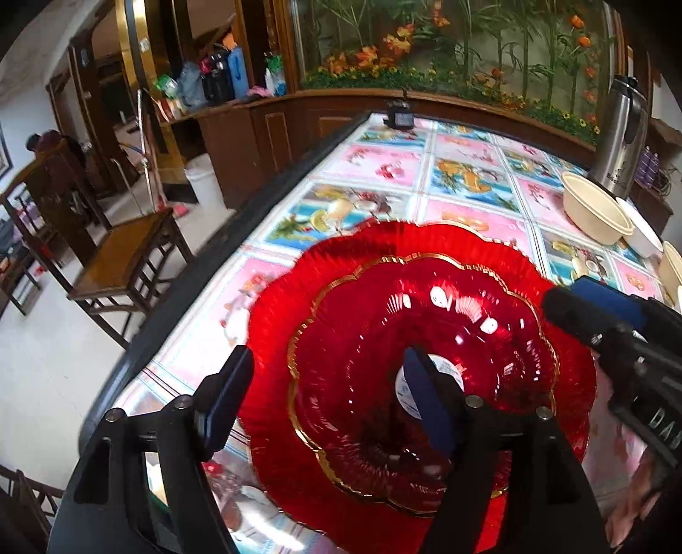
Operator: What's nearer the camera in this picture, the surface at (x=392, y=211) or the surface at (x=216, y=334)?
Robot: the surface at (x=216, y=334)
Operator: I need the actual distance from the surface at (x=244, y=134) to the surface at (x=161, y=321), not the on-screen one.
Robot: 141.3 cm
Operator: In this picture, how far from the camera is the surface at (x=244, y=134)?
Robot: 127.0 cm
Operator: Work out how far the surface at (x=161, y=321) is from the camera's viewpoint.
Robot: 19.5 cm
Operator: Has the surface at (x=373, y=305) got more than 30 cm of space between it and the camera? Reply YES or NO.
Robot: NO
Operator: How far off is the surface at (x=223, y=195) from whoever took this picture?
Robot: 167.7 cm
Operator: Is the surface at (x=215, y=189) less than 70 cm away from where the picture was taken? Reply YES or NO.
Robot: NO
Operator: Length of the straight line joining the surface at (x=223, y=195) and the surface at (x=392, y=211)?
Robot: 169.6 cm
